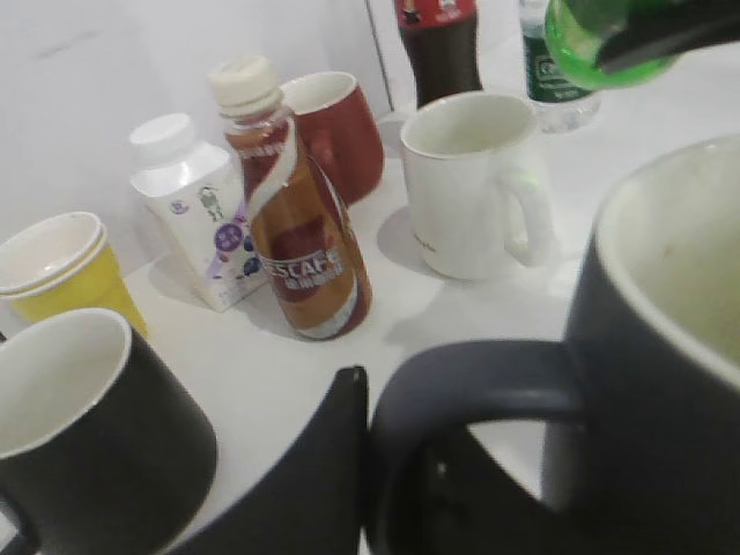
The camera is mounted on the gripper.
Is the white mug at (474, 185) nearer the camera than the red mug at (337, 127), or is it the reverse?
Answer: The white mug
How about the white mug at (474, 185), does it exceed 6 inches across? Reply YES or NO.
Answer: NO
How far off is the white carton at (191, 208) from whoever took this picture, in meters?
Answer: 0.353 meters
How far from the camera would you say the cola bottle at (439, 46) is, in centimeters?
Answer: 42.7 centimeters
